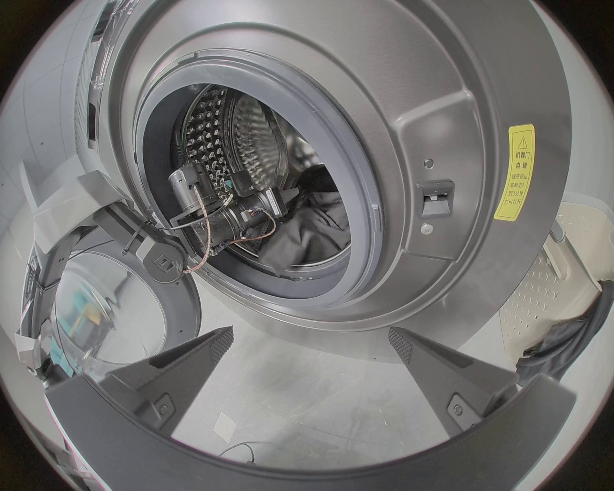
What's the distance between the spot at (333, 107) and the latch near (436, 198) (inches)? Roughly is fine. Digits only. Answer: 3
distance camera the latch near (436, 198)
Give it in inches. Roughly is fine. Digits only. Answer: 3
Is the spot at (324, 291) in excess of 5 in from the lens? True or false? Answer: True
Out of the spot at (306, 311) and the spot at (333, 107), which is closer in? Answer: spot at (333, 107)
